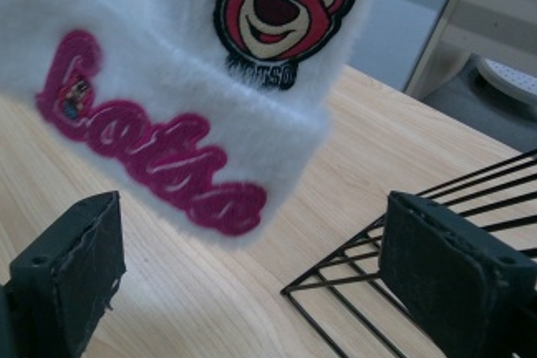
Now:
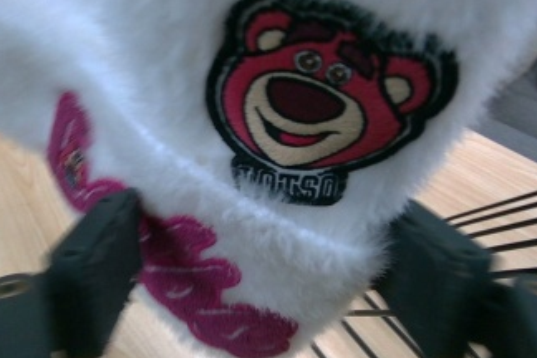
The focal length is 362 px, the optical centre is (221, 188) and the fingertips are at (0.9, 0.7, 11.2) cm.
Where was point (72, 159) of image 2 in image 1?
[75, 90]
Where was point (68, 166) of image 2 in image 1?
[71, 97]
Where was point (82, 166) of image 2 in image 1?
[86, 94]
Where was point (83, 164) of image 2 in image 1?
[88, 92]
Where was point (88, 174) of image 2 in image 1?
[92, 101]
